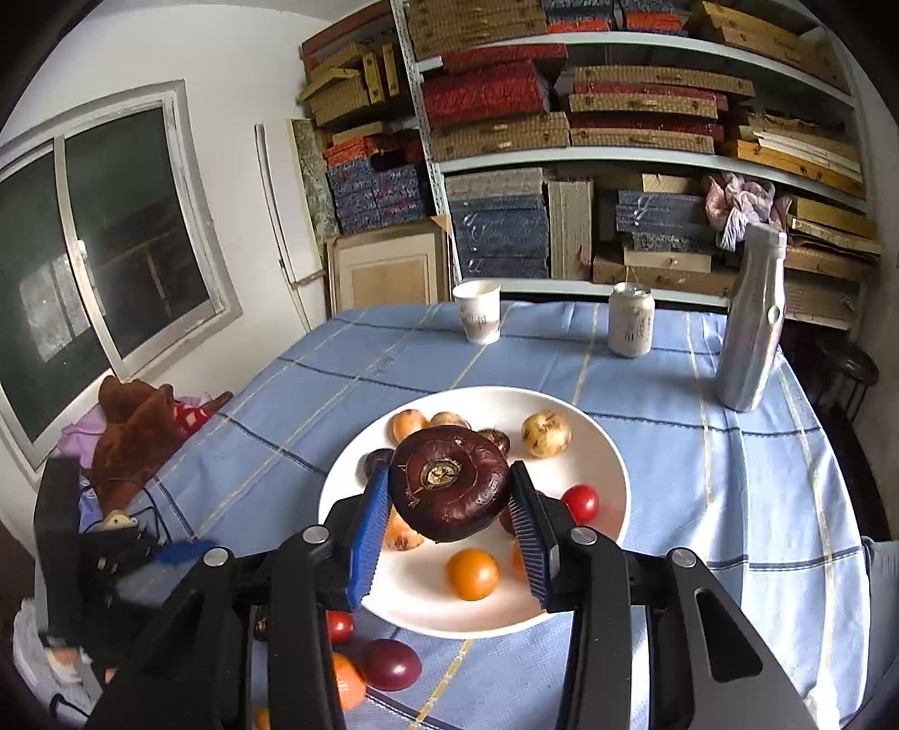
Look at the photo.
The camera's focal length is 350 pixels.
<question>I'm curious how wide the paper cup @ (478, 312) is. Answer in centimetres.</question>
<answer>around 6.2 centimetres</answer>
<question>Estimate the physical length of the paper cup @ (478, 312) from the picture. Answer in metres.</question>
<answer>around 0.102 metres</answer>
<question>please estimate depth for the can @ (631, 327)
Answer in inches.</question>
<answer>around 15.9 inches</answer>
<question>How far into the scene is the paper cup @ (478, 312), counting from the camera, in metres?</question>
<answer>around 0.499 metres</answer>
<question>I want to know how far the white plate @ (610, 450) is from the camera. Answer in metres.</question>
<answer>around 0.270 metres</answer>
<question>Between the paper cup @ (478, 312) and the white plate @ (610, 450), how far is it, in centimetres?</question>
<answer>around 29.6 centimetres</answer>
